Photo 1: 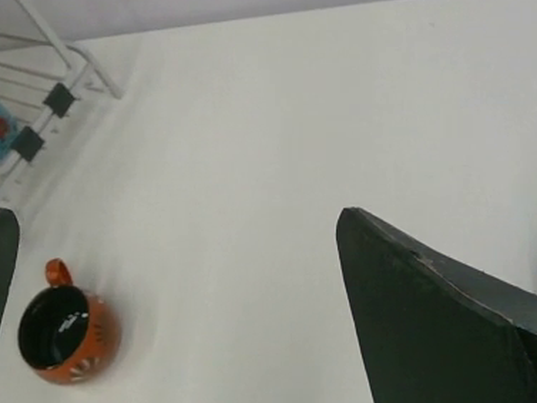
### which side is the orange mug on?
Left

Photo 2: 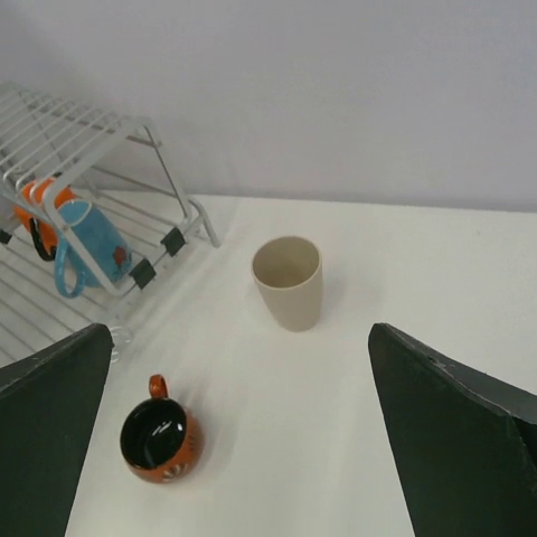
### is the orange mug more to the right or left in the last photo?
Left

